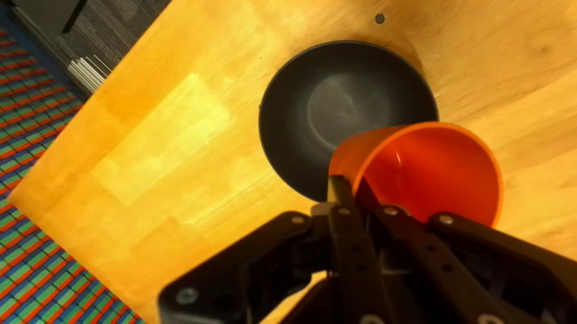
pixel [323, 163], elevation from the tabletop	0.019 metres.
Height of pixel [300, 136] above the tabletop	0.018 metres.
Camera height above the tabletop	0.362 metres.
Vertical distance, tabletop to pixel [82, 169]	0.000 metres.
